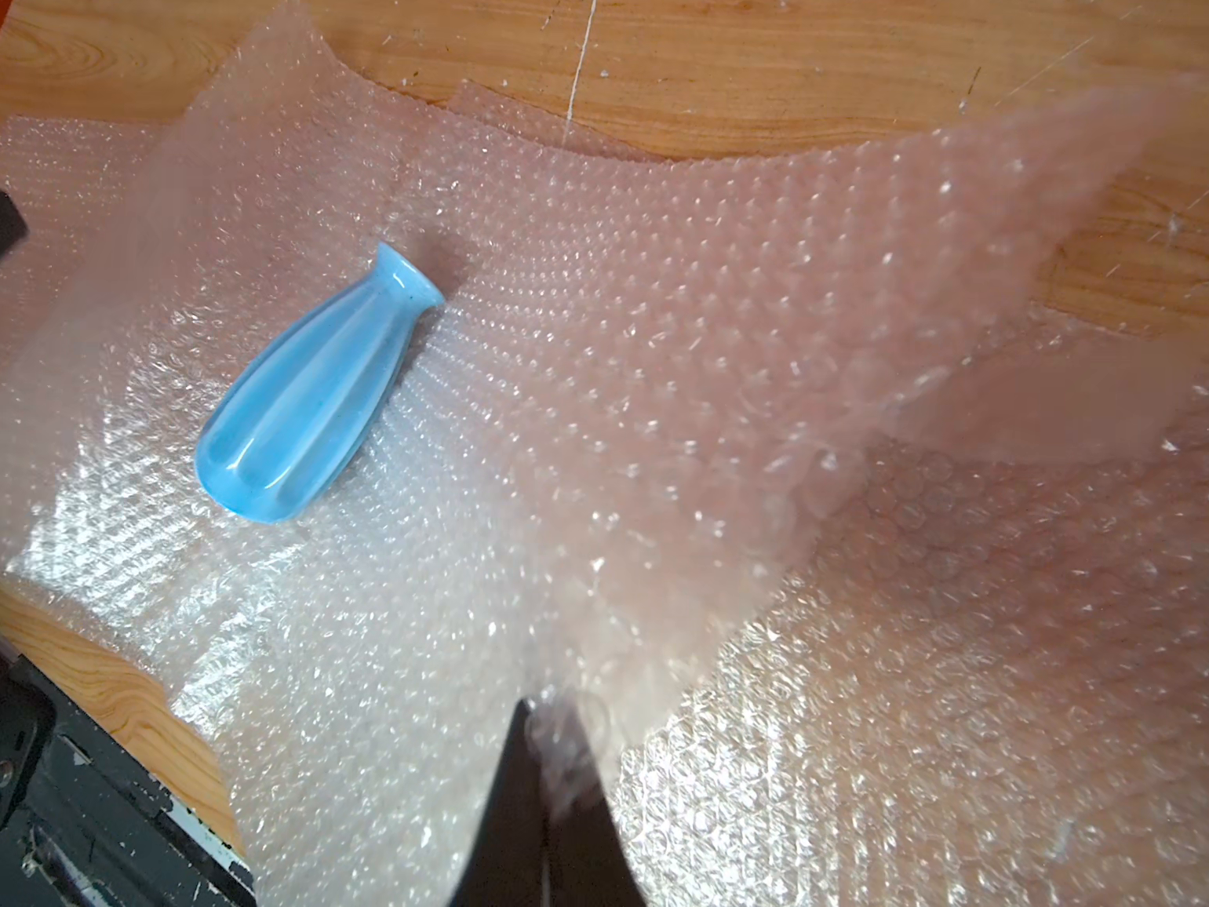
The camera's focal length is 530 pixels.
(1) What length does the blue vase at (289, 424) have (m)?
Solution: About 0.130 m.
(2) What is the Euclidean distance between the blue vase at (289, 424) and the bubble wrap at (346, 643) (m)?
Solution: Estimated: 0.093 m.
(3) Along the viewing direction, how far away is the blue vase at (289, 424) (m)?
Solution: Approximately 0.230 m.
